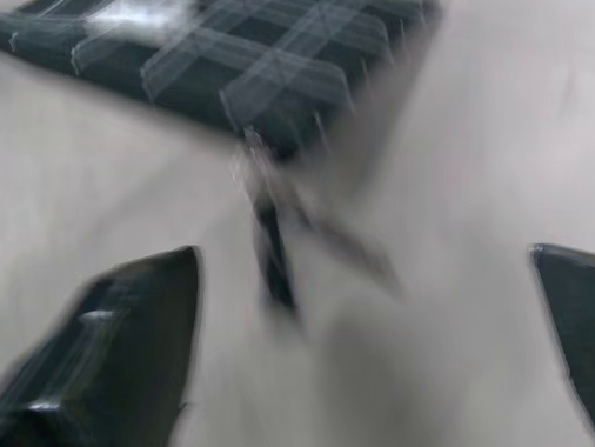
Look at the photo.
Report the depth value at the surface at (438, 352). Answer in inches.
4.8in.
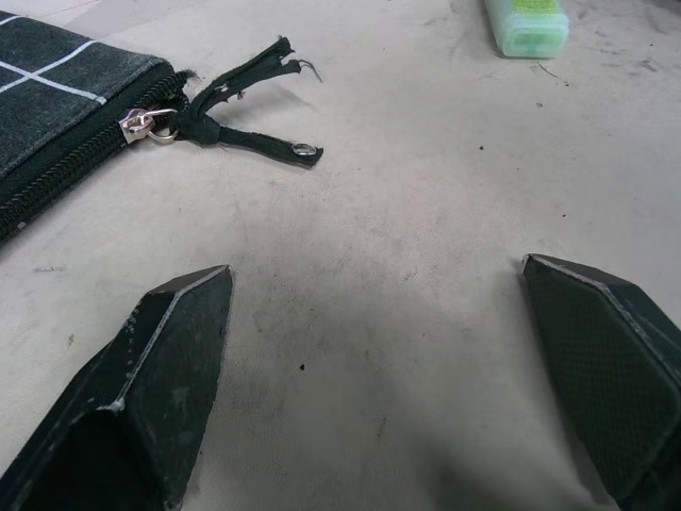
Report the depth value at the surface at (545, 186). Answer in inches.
4.8in.
